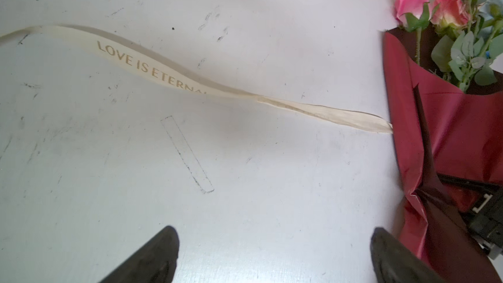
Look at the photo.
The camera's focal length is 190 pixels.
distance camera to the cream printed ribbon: 20.6 cm.
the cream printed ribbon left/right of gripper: Left.
